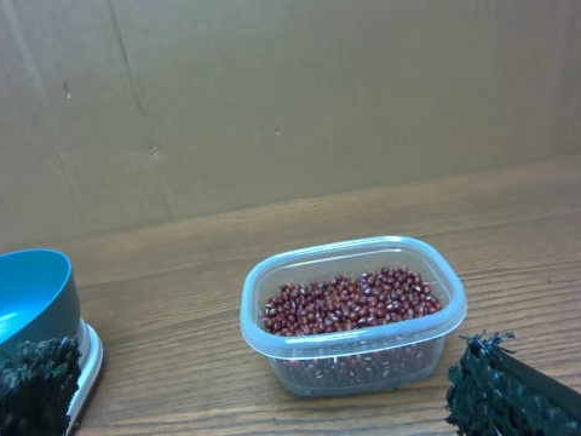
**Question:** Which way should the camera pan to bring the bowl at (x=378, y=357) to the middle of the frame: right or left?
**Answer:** right

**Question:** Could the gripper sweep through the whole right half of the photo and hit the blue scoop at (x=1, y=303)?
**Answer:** no

